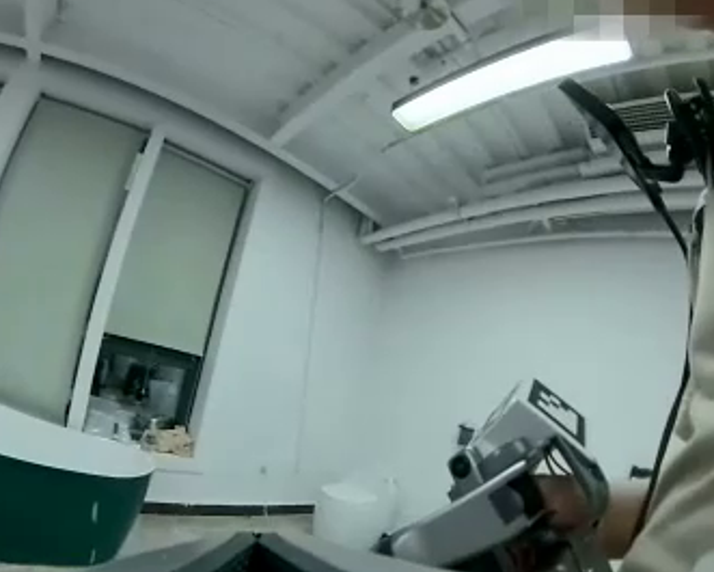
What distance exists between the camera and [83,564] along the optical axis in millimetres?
741

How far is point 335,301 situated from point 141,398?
68.85 inches

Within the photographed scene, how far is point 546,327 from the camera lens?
2.277 meters

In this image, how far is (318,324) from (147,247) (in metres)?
1.440

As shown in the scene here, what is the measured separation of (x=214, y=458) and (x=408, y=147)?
263.6 cm

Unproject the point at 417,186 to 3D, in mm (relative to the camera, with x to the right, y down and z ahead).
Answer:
(513, -829, 2903)

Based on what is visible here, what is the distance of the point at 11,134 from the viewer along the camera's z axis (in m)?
1.273

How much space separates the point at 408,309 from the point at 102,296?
2.460 metres

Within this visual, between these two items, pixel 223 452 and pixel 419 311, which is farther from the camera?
pixel 419 311

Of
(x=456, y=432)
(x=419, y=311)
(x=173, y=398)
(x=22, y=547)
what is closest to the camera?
(x=22, y=547)

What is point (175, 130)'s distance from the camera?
80.15 inches

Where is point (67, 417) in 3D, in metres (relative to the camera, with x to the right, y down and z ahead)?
(-1.633, 0.682, 1.276)

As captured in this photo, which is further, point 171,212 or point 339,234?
point 339,234

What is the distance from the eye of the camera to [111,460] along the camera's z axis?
119.8 cm

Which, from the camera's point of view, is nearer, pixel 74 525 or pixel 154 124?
pixel 74 525

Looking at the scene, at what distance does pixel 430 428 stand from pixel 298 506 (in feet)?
4.198

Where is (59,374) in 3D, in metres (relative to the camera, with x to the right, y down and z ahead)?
(-1.741, 0.434, 1.363)

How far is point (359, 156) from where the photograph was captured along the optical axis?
2652 mm

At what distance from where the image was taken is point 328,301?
2797 millimetres

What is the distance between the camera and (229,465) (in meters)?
1.952

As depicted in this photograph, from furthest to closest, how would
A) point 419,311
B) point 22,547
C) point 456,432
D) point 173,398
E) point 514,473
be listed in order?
point 419,311 > point 456,432 > point 173,398 > point 22,547 > point 514,473

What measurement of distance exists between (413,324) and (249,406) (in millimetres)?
1590

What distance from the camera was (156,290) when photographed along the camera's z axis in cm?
193.4
